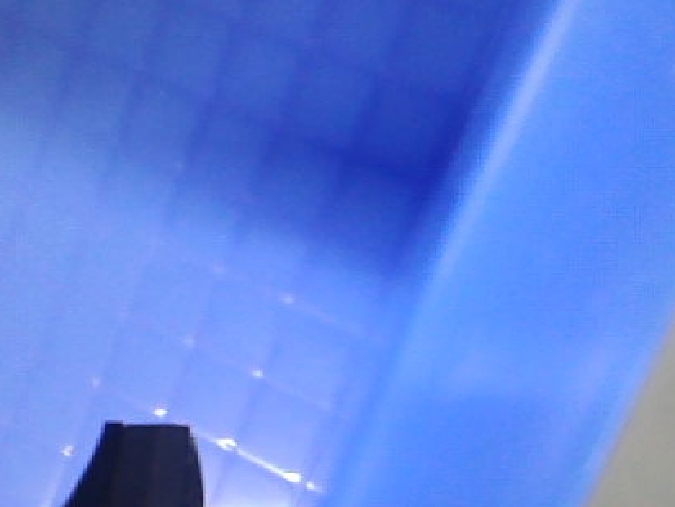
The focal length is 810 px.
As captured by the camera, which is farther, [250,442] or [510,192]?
[250,442]

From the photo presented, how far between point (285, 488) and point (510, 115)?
0.583 ft

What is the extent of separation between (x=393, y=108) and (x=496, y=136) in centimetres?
14.9

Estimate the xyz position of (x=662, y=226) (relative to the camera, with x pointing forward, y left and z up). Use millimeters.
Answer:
(78, -30, 2)

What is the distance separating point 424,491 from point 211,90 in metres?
0.174

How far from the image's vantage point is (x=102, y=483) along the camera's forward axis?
95mm

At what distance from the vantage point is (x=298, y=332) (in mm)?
229

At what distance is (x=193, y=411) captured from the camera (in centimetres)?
23.3

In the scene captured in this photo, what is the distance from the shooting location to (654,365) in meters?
0.253

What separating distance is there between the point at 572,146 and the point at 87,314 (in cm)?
18.6

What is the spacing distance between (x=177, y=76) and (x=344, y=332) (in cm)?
8.9

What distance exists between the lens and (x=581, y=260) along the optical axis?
0.080 m

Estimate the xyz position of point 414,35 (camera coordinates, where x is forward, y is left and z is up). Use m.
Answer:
(0.226, -0.021, 0.060)

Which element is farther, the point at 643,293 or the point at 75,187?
the point at 75,187

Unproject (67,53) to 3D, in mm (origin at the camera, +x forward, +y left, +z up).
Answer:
(236, 80, 60)

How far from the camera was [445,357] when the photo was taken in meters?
0.080

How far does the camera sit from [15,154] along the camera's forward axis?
236 millimetres

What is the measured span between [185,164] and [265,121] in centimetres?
2.7

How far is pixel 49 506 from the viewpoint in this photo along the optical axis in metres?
0.235

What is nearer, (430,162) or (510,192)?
(510,192)

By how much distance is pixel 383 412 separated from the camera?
8.2 cm
